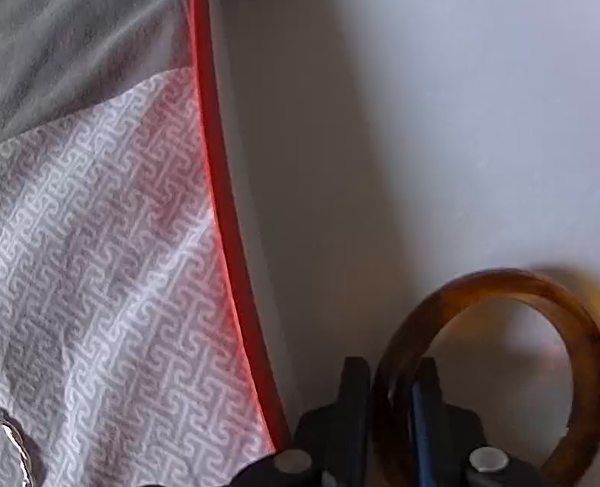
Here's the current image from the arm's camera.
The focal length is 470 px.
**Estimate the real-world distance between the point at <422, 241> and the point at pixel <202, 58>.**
82 mm.

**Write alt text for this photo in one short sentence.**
A gripper's black fingers are on either side of one edge of a brown ring, beside a red rim and a patterned grey cloth.

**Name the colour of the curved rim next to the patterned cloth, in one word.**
Red

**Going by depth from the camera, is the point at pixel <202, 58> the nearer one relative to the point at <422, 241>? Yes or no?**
Yes.

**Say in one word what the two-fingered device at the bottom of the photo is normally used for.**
Gripping

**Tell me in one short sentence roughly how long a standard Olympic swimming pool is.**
An Olympic swimming pool is 50 metres long.

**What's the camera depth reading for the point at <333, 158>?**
142 mm.

